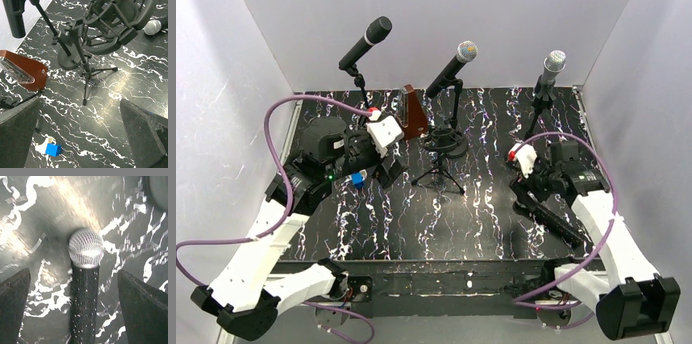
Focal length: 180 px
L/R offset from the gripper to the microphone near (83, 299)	Right 1.4 centimeters
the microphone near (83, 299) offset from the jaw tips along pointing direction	3.6 centimeters
